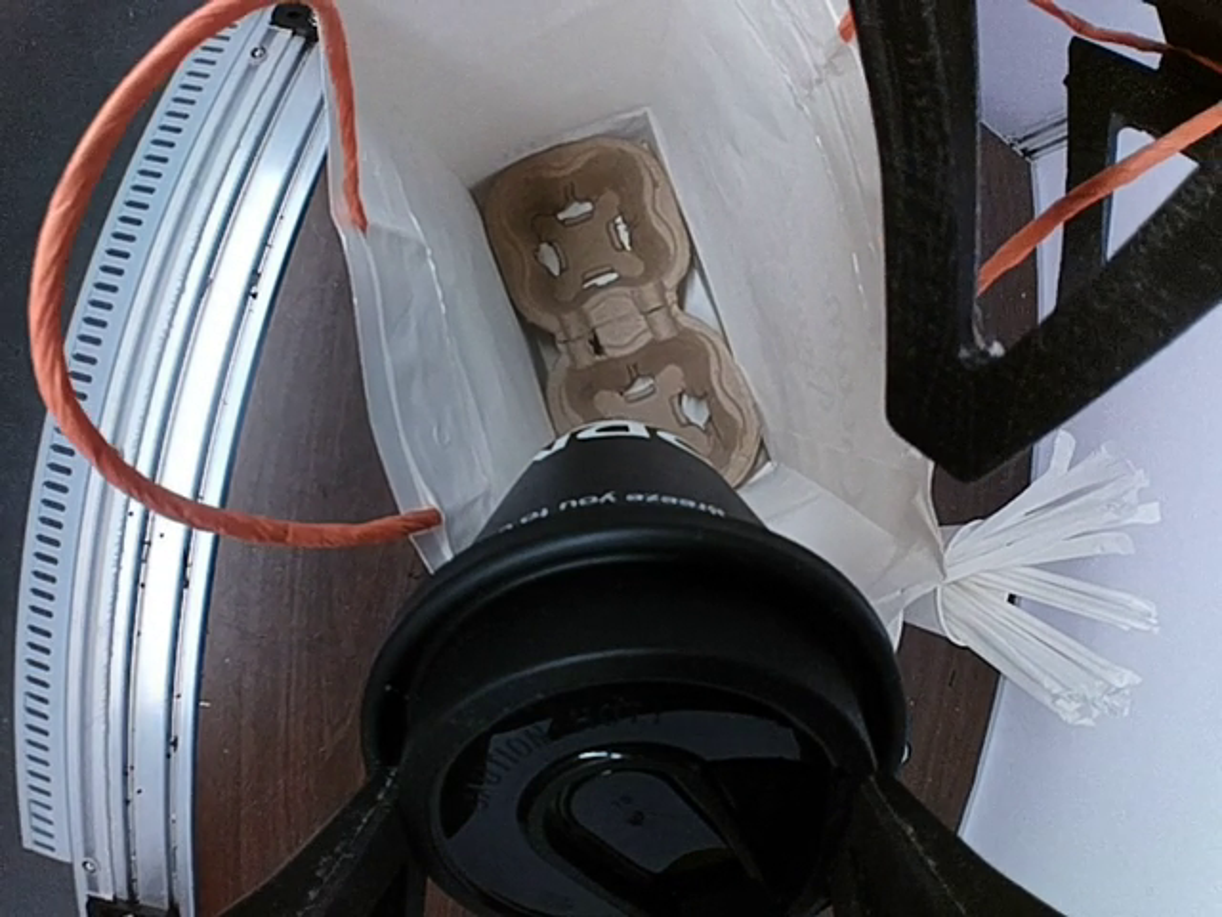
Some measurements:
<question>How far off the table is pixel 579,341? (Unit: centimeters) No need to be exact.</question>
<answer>4</answer>
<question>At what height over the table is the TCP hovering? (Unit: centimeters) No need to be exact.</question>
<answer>30</answer>
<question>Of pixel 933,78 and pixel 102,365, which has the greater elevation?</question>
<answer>pixel 933,78</answer>
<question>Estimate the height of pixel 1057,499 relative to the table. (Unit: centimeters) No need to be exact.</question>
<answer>18</answer>
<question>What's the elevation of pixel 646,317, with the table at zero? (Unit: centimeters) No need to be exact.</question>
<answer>6</answer>
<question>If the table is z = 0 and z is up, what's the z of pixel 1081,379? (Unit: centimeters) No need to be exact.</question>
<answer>35</answer>
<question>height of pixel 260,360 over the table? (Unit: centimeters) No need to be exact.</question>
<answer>0</answer>
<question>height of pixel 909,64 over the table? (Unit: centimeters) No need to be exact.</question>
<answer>35</answer>
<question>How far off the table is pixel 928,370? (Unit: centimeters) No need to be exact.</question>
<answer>34</answer>
